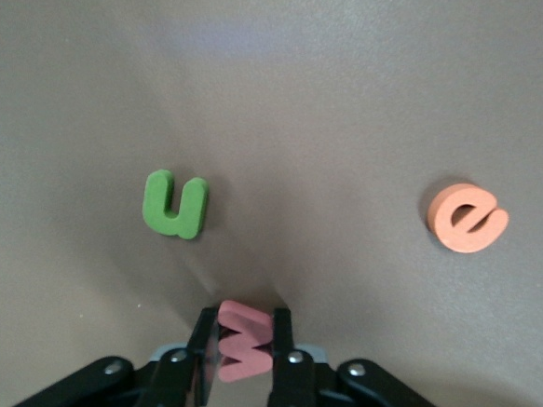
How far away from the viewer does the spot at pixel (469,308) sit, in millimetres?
152 mm, roughly.

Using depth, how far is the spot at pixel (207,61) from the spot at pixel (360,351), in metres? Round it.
0.14 m

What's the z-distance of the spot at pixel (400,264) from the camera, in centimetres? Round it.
It's roughly 15 cm from the lens.

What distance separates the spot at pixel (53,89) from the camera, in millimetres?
Close to 140 mm.

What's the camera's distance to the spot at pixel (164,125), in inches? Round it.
Depth: 6 in.

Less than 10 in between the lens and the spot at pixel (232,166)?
yes

